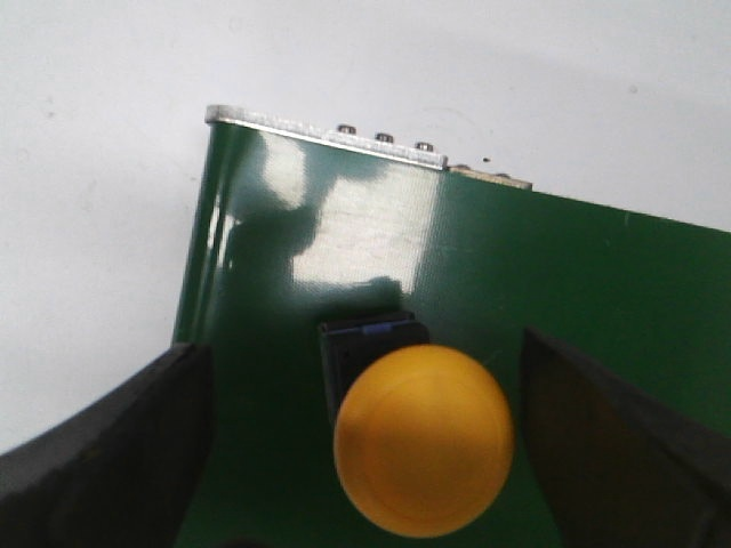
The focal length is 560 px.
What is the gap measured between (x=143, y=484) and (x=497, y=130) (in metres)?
0.221

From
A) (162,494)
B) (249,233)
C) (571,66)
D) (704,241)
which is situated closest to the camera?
(162,494)

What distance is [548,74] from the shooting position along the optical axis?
26.8cm

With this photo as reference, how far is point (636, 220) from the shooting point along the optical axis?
20.3 cm

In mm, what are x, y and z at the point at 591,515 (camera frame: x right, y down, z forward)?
(37, 44, 92)

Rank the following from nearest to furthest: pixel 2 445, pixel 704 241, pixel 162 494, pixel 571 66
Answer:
pixel 162 494 < pixel 704 241 < pixel 2 445 < pixel 571 66

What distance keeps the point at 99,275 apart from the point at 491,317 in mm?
163

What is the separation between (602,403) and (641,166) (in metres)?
0.218

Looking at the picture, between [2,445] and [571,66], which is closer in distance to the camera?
[2,445]

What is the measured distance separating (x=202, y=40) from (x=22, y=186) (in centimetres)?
9.7

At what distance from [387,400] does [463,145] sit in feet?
0.528

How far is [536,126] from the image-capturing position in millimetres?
267

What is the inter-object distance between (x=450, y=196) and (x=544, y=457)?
3.95 inches

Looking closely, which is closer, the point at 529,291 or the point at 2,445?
the point at 529,291

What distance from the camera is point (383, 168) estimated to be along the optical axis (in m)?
0.188

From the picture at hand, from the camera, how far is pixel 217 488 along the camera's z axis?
0.183 m

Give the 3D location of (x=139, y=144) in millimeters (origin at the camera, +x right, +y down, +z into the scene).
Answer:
(-97, -45, 241)

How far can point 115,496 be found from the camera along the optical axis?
0.258 feet

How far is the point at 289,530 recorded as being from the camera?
18.6 cm

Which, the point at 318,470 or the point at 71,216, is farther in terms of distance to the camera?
the point at 71,216

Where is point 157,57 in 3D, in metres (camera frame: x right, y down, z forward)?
(-0.089, -0.082, 0.241)

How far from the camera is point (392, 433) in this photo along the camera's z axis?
0.418 ft

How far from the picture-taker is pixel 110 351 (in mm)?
241
